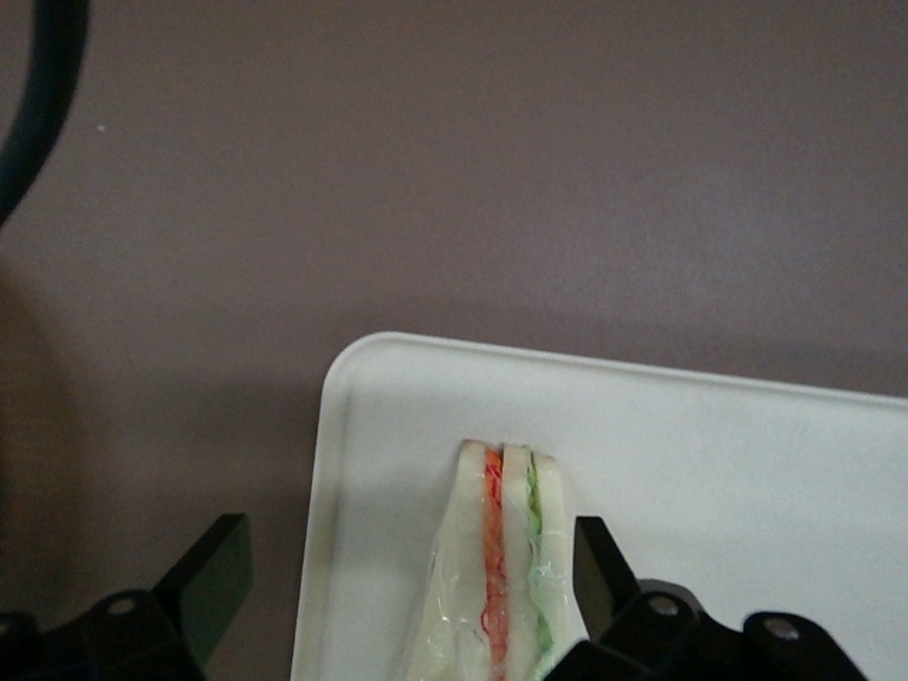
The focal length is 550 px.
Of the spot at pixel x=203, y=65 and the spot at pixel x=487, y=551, the spot at pixel x=487, y=551 is higher.
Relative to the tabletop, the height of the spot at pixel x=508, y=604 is 48 millimetres.
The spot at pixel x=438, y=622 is 36 millimetres above the tabletop.
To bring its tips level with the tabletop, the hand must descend 112 millimetres.
